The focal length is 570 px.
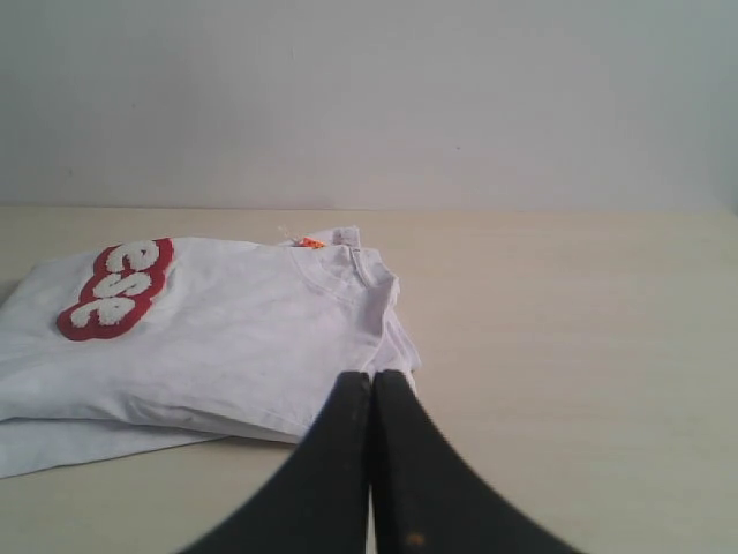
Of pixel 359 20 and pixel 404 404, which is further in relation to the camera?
pixel 359 20

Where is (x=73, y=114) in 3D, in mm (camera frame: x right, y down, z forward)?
(-323, -150, 629)

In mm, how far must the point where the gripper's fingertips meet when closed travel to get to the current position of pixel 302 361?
326

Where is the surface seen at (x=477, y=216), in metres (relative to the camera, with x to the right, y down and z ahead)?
(0.133, -0.043, 0.685)

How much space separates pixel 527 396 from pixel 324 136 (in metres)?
0.360

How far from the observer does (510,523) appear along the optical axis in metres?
0.066

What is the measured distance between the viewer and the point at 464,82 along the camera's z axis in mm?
589

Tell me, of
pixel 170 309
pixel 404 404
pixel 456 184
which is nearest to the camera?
pixel 404 404

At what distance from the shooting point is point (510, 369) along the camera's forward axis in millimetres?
445

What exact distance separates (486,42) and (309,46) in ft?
0.573

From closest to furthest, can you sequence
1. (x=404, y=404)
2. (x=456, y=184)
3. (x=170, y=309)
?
(x=404, y=404) → (x=170, y=309) → (x=456, y=184)

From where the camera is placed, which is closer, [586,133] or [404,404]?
[404,404]

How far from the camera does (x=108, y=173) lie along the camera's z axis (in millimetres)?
674

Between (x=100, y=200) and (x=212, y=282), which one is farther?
(x=100, y=200)

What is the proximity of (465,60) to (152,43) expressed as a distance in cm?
31.4

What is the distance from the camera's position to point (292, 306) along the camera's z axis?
0.493 meters

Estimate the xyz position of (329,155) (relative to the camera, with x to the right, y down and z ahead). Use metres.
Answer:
(-0.044, -0.111, 0.651)

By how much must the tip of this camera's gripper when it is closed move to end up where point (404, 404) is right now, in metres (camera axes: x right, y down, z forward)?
(0.005, -0.007, -0.022)

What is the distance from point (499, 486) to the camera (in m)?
0.353

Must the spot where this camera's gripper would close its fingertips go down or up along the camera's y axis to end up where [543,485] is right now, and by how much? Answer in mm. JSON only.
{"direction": "down", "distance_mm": 110}

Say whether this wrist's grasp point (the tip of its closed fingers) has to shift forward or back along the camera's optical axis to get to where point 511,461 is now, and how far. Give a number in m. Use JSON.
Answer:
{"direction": "forward", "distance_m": 0.249}

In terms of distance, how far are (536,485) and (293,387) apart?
0.575ft

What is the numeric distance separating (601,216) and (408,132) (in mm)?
259

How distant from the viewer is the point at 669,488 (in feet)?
1.157

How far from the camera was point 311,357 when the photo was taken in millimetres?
443

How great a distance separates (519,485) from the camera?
354 mm

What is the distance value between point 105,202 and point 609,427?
1.961 ft
